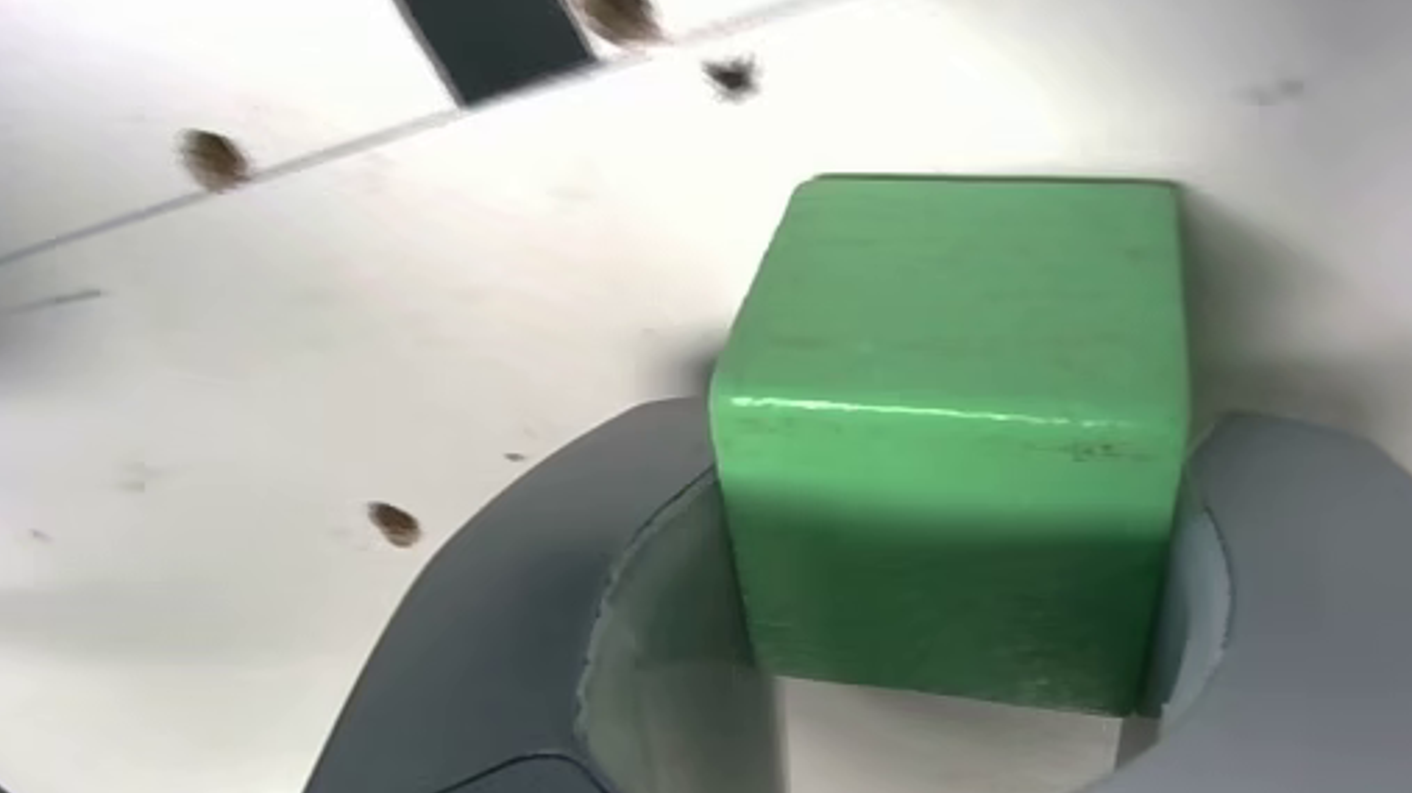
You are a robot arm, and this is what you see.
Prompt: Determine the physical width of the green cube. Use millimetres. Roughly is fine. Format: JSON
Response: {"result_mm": 40}

